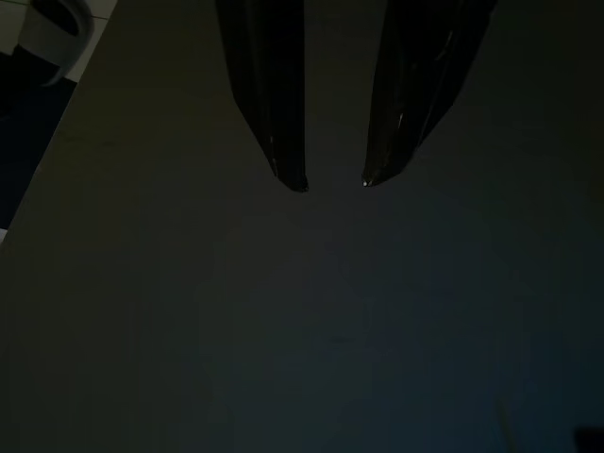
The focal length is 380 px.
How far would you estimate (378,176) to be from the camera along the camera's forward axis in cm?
9.5

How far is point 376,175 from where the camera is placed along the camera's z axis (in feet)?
0.31

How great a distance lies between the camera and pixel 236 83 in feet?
0.25

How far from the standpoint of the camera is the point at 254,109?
7.6 centimetres

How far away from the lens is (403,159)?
0.284 feet

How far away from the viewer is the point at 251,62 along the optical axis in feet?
0.22

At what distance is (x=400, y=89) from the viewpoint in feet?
0.24

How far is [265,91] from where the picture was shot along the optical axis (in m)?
0.07

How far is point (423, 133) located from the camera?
8.1 centimetres
